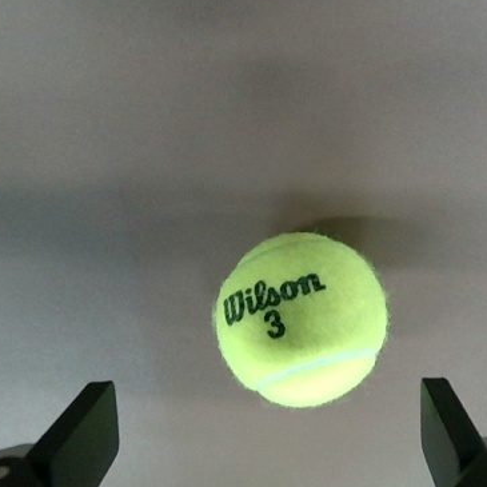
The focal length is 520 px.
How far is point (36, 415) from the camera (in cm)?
31.4
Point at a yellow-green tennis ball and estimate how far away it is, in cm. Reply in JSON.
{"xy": [302, 318], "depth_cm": 18.0}
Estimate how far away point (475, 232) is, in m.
0.216
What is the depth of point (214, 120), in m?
0.205
